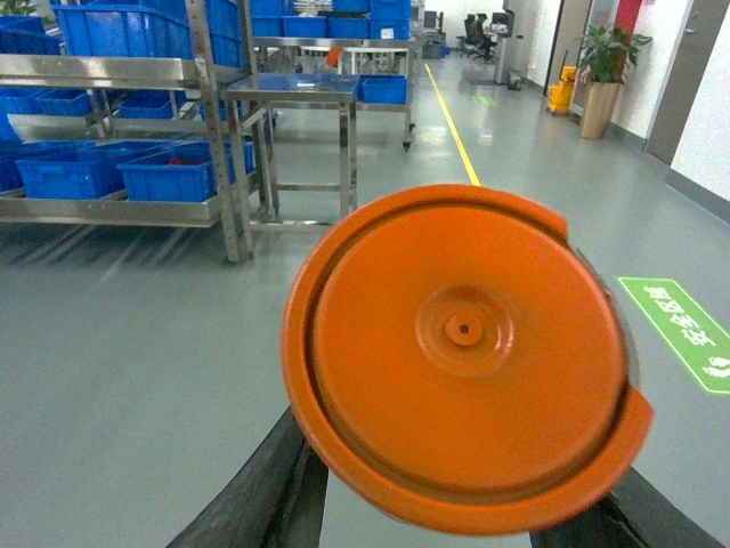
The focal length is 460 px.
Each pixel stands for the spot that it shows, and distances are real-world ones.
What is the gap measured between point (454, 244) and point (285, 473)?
0.04m

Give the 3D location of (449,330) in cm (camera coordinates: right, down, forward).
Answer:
(1.1, 0.7, 6.7)

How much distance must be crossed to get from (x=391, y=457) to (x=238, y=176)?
6.978ft

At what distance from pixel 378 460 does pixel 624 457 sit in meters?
0.03

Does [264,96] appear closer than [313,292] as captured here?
No

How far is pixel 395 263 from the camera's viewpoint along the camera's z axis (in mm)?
67

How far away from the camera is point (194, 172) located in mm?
1872

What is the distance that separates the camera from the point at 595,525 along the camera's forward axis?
0.07 metres

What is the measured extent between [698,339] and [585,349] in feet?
6.90

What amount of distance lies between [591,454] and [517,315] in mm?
22

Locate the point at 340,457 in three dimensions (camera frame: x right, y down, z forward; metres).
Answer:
(-0.005, 0.024, 0.064)

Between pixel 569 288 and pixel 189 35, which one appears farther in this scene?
pixel 189 35

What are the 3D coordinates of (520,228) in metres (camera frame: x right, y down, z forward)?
(0.021, -0.008, 0.067)

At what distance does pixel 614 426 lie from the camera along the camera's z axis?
0.07 metres

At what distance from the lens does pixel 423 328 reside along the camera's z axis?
0.220 feet

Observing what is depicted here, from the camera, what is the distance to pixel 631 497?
0.06 metres

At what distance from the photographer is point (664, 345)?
1.73 meters

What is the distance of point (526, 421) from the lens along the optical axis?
66 millimetres

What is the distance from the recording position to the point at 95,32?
5.218 feet
